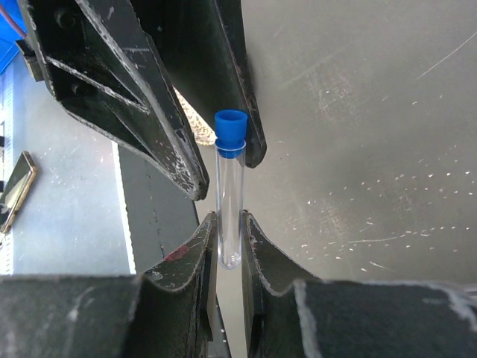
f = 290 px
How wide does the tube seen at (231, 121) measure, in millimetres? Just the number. 11
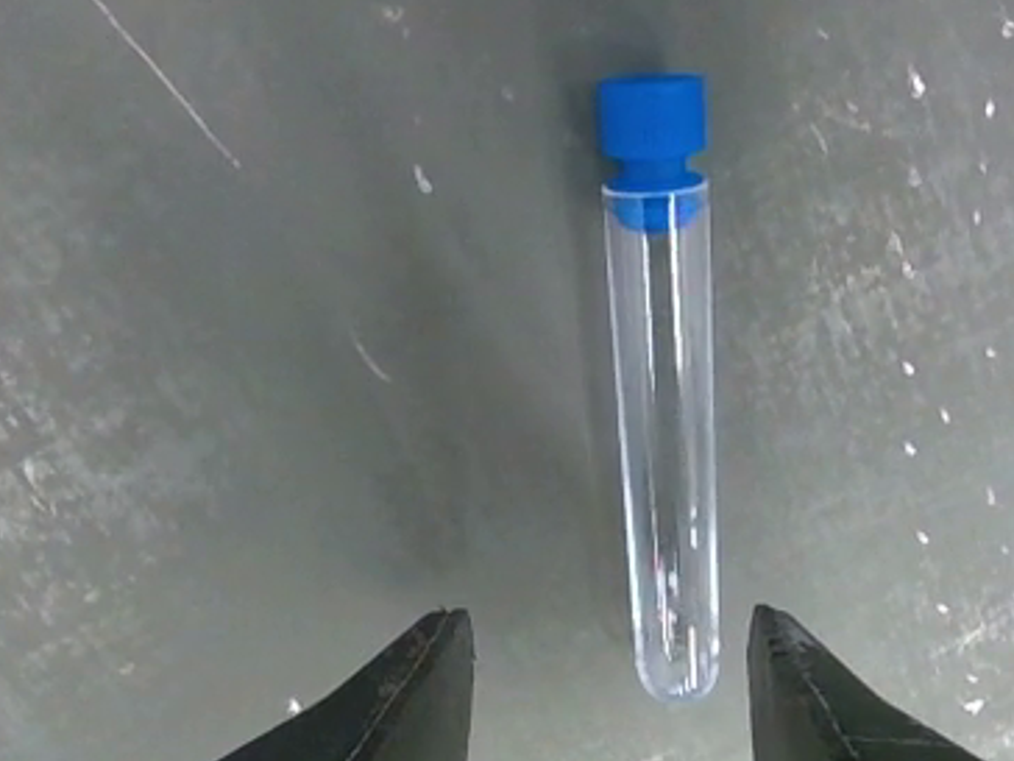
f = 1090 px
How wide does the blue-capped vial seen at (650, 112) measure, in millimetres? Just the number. 13
